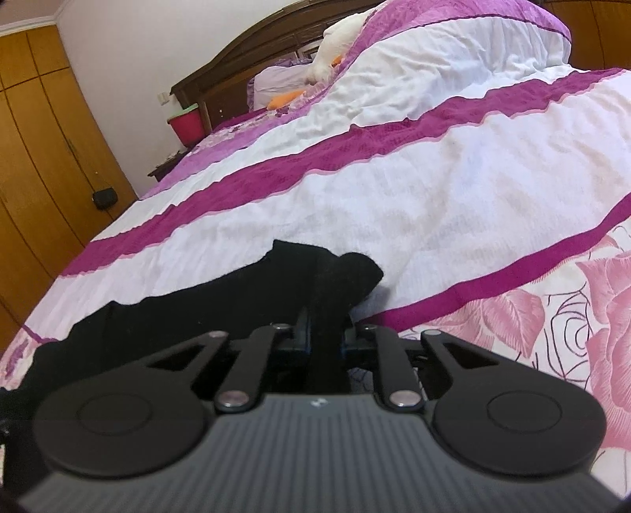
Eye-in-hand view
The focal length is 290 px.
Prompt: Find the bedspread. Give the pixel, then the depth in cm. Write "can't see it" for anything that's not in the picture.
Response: (434, 177), 22.7 centimeters

